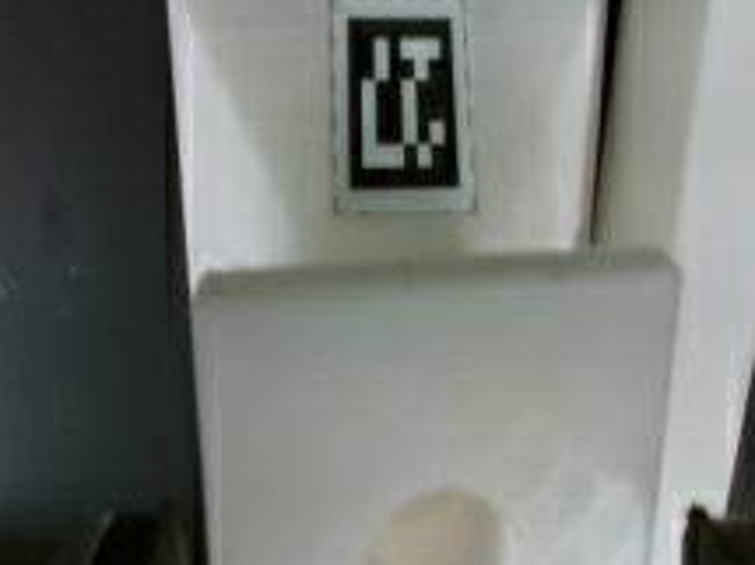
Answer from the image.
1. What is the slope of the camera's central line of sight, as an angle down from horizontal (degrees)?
68°.
